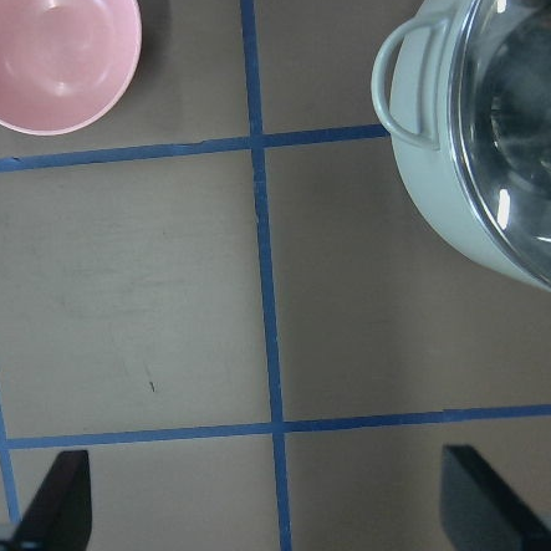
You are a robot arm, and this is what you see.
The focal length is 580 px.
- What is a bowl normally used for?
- Holding food
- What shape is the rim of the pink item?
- Round
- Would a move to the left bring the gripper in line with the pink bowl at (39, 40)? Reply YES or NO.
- YES.
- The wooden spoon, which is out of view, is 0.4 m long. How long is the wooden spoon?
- The wooden spoon is 0.4 m long.
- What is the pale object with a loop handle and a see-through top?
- It is a cooking pot with a glass lid.
